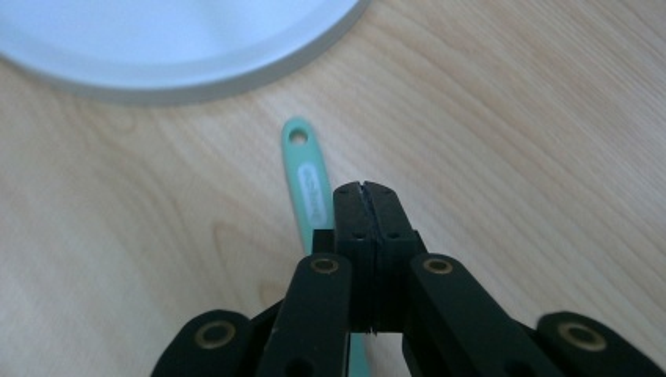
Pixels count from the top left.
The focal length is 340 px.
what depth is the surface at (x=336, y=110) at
about 147 millimeters
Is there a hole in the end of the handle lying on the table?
Yes, there is.
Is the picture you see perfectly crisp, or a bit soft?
The picture is a bit soft, with slightly blurred details.
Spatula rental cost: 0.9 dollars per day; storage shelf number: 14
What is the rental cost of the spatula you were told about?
0.9 dollars per day
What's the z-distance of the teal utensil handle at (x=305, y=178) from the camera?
about 136 millimeters
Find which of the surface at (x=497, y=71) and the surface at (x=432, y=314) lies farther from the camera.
the surface at (x=497, y=71)
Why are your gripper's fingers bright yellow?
My gripper's fingers aren't yellow; they are black.
